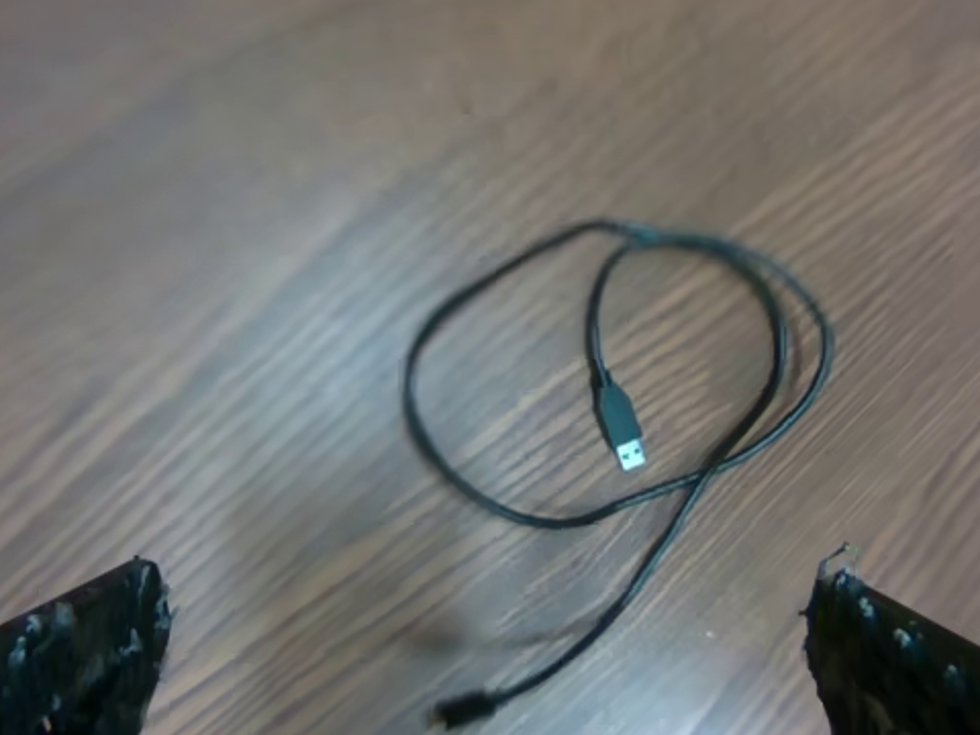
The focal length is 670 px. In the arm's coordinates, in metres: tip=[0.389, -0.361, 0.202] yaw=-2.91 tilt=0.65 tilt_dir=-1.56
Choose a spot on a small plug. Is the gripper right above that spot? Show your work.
Small plug: at (615, 415)
Going straight down, the gripper lands at: (417, 523)
Offset right in the picture ≈ 0.091 m
Offset up in the picture ≈ 0.050 m
Picture right, in the arm's axes = (cos(yaw), sin(yaw)) = (cos(-2.91), sin(-2.91)) = (-0.973, -0.230)
Picture up, in the arm's axes = (-sin(yaw), cos(yaw)) = (0.230, -0.973)
Move = offset right × picture right + offset up × picture up = 0.091 × (-0.973, -0.230) + 0.050 × (0.230, -0.973) = (-0.077, -0.070) m
Target = tip + move = (0.389, -0.361) + (-0.077, -0.070) = (0.312, -0.431) m
Length of the move = √((-0.077)² + (-0.070)²) = 0.104 m
Lined up (within 0.02 m)? 0.104 ≥ 0.02, so no
